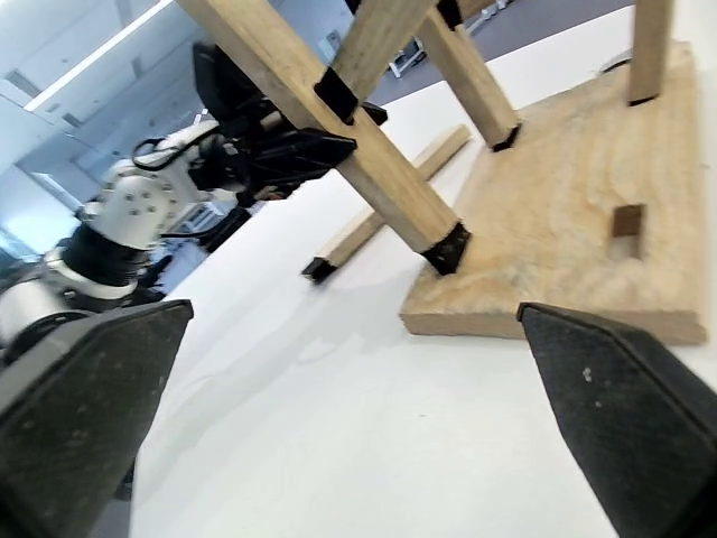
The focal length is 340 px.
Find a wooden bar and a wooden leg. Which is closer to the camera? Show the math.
Wooden bar: pixel (248, 28), depth ≈ 18.7 cm
Wooden leg: pixel (452, 49), depth ≈ 25.3 cm
Compare the depths: 18.7 < 25.3
Closer: wooden bar
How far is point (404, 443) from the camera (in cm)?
17.3
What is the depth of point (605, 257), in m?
0.155
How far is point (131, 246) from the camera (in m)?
0.309
